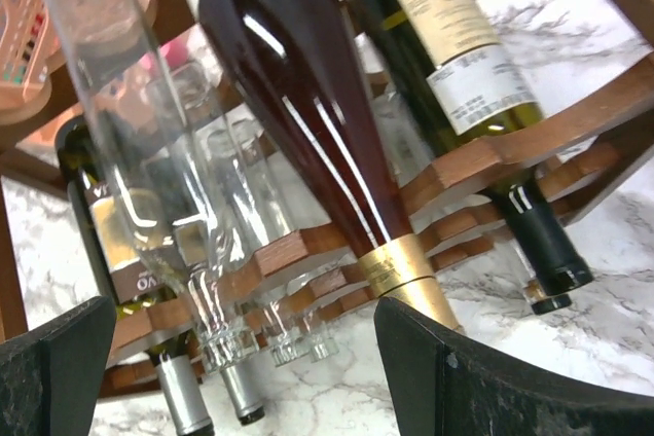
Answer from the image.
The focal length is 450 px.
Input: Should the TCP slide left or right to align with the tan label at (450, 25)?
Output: Right.
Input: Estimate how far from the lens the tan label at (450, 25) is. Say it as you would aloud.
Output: Two hundred eighty-nine millimetres.
